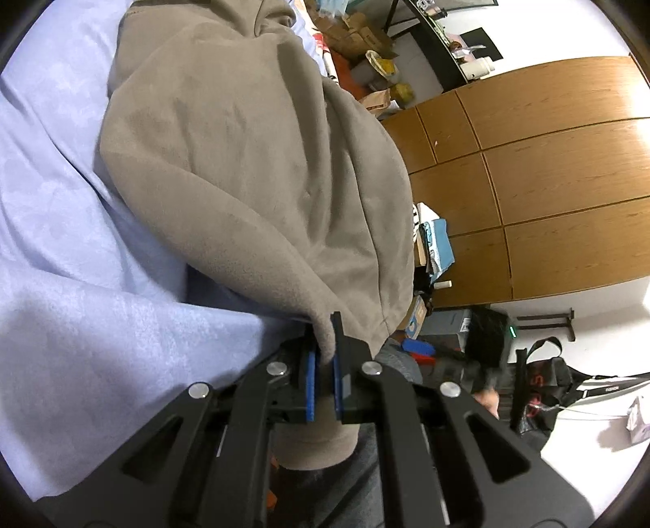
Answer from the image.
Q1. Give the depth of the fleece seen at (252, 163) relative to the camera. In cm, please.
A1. 14.4

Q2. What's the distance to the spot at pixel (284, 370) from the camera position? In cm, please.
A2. 7.9

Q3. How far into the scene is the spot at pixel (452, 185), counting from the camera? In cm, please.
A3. 111.4

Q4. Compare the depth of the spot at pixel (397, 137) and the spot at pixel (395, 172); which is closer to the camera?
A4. spot at pixel (395, 172)

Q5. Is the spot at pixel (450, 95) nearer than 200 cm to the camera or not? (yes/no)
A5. yes

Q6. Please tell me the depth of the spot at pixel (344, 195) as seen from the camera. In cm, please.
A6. 19.6

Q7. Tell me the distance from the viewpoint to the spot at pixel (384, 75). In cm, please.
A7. 133.9

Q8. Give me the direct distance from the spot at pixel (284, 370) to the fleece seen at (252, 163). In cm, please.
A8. 12.2

